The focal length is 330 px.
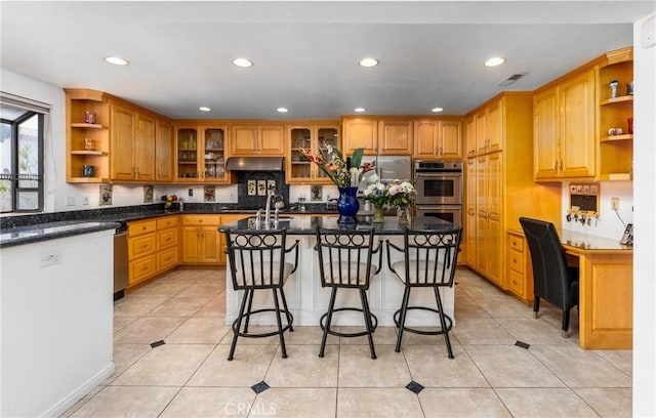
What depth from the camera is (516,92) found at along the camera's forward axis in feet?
12.3

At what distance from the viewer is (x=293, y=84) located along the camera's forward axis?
3.49 m

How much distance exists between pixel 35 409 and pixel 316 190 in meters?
4.40

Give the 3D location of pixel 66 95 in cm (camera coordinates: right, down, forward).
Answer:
(-295, -128, 369)

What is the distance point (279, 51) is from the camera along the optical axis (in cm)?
267

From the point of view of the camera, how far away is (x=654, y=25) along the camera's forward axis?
1.37 meters

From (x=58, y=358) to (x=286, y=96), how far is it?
3.21 meters

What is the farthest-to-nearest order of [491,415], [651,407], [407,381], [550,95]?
[550,95] > [407,381] > [491,415] > [651,407]

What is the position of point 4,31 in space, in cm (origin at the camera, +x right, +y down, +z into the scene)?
(-228, -125, 231)

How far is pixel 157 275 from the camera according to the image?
4.53 meters

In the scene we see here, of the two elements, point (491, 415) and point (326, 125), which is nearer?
point (491, 415)

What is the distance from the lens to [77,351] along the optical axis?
1913mm

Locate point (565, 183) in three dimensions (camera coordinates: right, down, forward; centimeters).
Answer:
(268, -28, 371)

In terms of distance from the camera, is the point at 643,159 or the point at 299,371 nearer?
the point at 643,159

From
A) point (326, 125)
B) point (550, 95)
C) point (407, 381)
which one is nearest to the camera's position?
point (407, 381)

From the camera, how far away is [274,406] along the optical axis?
1890 mm

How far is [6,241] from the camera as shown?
1.47 meters

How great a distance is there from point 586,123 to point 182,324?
162 inches

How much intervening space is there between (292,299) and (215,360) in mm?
837

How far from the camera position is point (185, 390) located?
6.72 ft

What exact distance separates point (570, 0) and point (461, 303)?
2.94 meters

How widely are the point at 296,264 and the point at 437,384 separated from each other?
1368 millimetres

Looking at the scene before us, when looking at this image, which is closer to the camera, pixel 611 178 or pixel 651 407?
pixel 651 407
